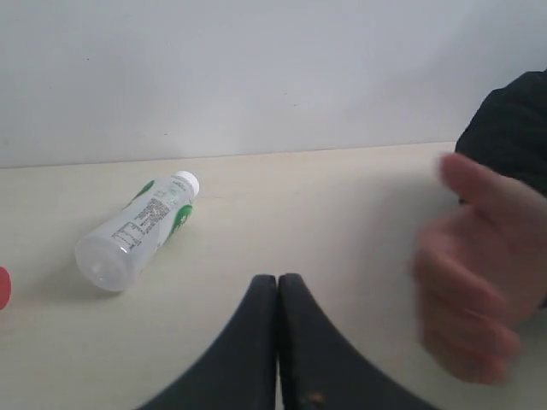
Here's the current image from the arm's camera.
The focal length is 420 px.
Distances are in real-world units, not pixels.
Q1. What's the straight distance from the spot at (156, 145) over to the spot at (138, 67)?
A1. 13.0 centimetres

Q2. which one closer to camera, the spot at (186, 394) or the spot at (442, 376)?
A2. the spot at (186, 394)

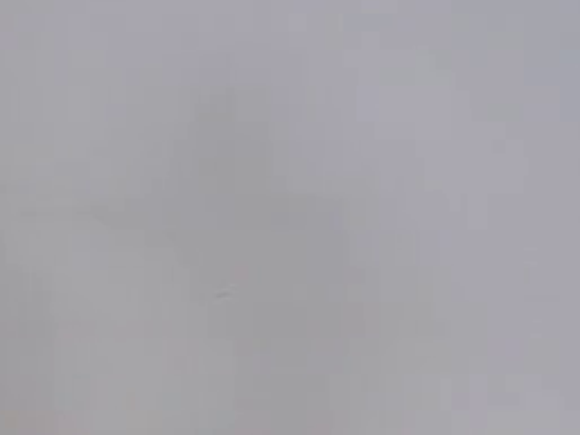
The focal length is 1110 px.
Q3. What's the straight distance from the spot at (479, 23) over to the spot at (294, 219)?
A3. 14.6 centimetres

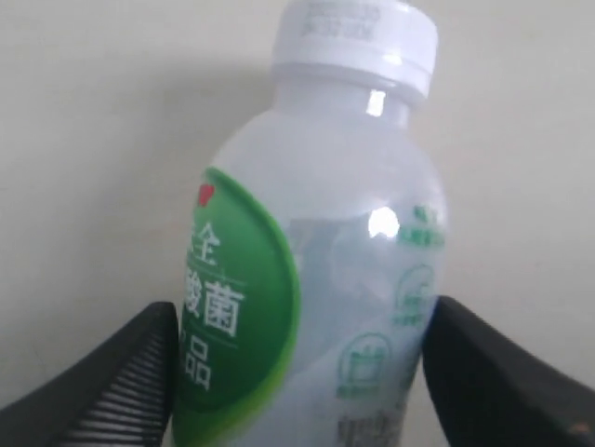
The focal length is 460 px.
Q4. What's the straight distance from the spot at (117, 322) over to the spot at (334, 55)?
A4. 12.3 centimetres

